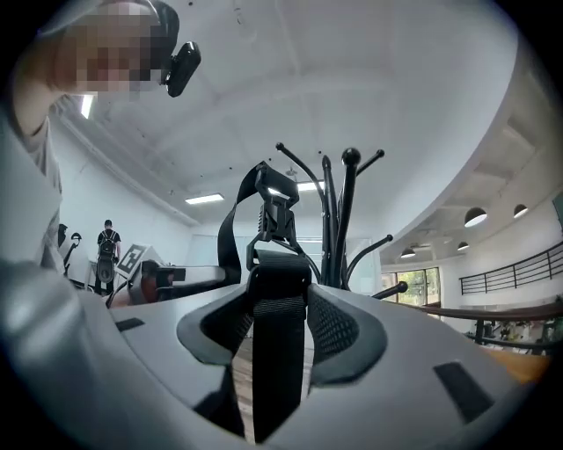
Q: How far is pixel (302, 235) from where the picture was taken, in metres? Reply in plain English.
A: Pixel (302, 235) sits 3.02m from the camera.
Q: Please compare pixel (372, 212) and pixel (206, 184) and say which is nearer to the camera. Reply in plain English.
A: Looking at pixel (372, 212) and pixel (206, 184), the camera sits closer to pixel (372, 212).
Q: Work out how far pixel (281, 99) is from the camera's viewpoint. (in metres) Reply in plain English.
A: From the viewpoint of this photo, pixel (281, 99) is 1.57m away.
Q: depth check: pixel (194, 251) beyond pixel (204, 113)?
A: Yes
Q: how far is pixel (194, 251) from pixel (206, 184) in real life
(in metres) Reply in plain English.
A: Between pixel (206, 184) and pixel (194, 251), the distance is 2.04m.
